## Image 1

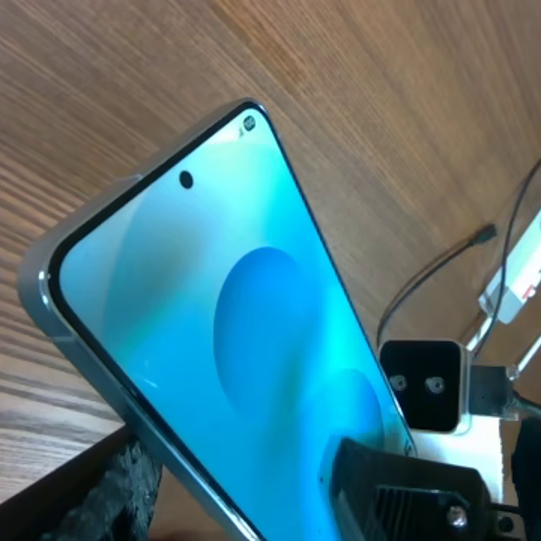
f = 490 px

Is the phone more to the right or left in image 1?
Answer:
left
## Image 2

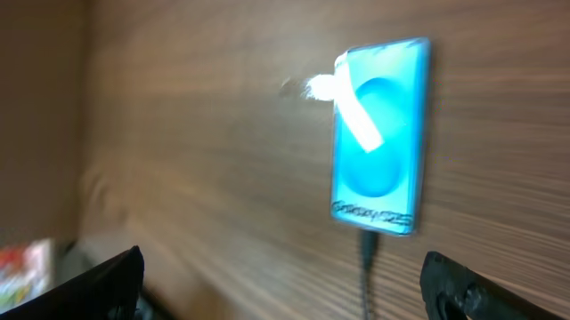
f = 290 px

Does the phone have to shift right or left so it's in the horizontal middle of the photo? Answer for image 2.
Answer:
left
